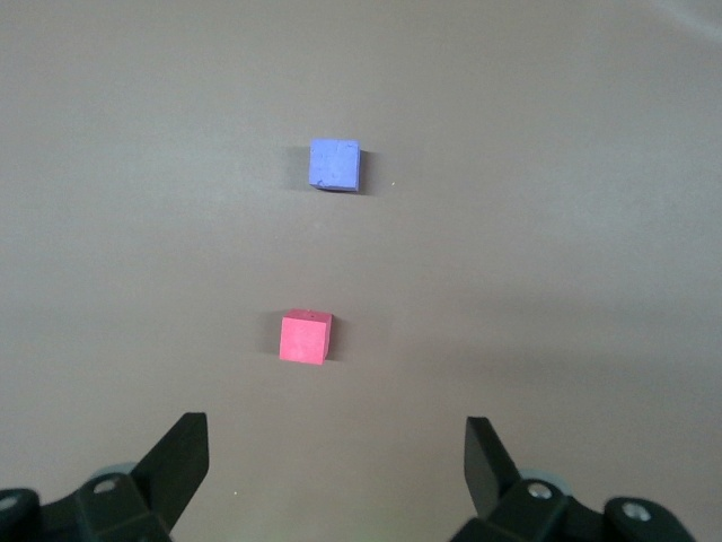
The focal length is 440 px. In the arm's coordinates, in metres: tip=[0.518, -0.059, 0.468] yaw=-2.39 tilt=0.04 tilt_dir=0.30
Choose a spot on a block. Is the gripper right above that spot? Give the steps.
Block: at (305, 328)
Where the gripper would land: (371, 296)
Gap right in the picture ~ -0.088 m
Gap up in the picture ~ -0.036 m
Picture right, in the arm's axes = (cos(yaw), sin(yaw)) = (cos(-2.39), sin(-2.39)) = (-0.731, -0.683)
Picture up, in the arm's axes = (-sin(yaw), cos(yaw)) = (0.683, -0.731)
Move = gap right * picture right + gap up * picture up = -0.088 * (-0.731, -0.683) + (-0.036) * (0.683, -0.731) = (0.040, 0.086) m
Target = tip + move = (0.518, -0.059) + (0.040, 0.086) = (0.558, 0.027) m
Distance to move = sqrt(0.040**2 + 0.086**2) = 0.095 m
Lined up (within 0.02 m)? 0.095 >= 0.02, so no
